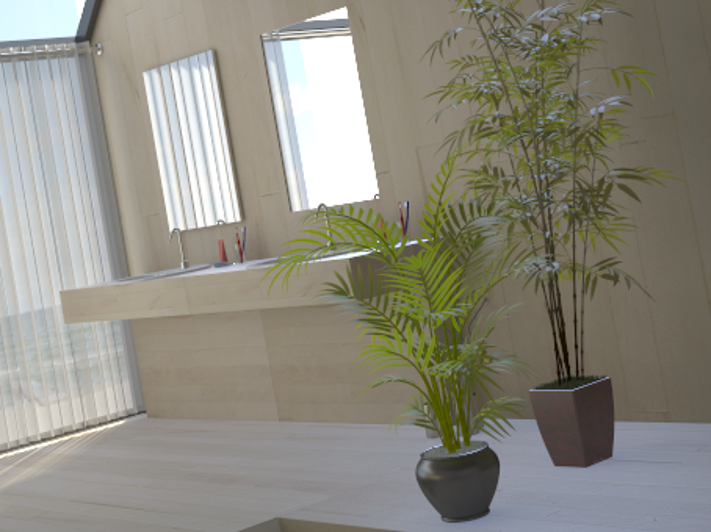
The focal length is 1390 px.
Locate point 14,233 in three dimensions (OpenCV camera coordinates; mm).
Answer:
(-1792, -173, 7325)

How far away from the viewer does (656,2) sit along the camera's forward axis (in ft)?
15.9

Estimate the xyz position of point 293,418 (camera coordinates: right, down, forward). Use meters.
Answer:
(-0.29, 0.72, 6.67)

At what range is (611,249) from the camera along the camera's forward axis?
520 centimetres

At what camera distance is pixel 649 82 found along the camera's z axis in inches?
194

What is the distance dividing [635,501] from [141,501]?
2103mm

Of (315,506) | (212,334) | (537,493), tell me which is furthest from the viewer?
(212,334)

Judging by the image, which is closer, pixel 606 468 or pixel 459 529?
pixel 459 529

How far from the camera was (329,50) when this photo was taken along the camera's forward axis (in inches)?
245

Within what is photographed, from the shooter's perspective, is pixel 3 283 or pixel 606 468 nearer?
pixel 606 468

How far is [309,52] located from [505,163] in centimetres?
128

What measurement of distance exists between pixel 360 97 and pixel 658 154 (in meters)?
1.62

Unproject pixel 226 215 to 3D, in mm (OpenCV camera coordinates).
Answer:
(-652, -260, 7008)

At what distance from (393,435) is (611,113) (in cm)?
174

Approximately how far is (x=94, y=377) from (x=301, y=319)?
164cm

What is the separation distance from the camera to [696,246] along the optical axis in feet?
16.1

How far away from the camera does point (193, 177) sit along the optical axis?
7174mm

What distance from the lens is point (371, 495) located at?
190 inches

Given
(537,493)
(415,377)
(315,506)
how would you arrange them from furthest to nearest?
(415,377) > (315,506) > (537,493)

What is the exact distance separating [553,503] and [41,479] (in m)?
2.87

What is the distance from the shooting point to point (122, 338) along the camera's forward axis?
25.2 feet

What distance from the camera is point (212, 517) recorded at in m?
4.93

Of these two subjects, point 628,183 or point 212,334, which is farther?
point 212,334
